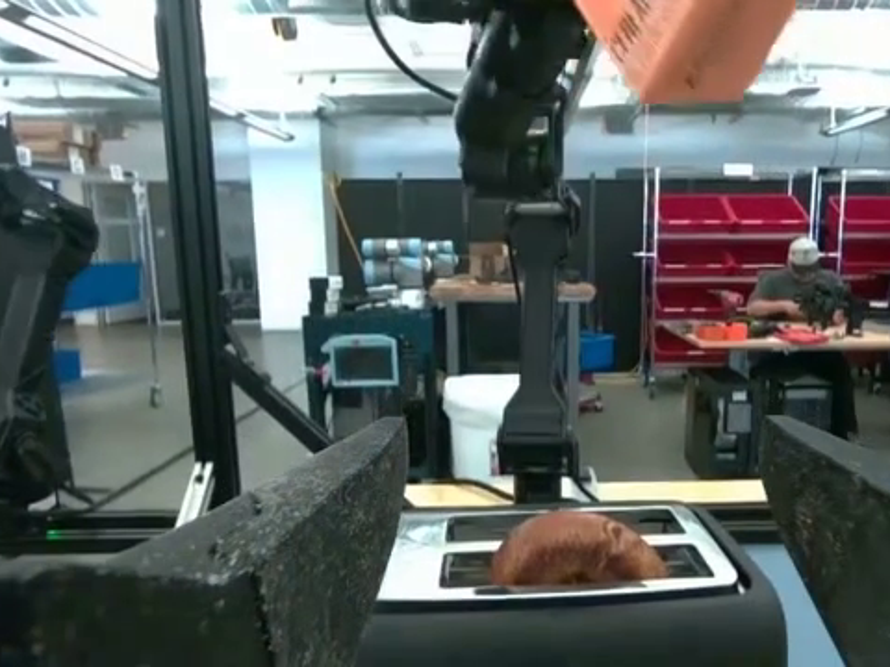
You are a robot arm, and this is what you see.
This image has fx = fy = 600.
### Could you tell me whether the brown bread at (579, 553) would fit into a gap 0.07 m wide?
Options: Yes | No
Yes

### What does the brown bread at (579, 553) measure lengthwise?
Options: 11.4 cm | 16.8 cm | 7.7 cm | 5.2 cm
7.7 cm

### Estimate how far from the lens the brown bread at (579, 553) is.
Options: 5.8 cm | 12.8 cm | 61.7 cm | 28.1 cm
28.1 cm

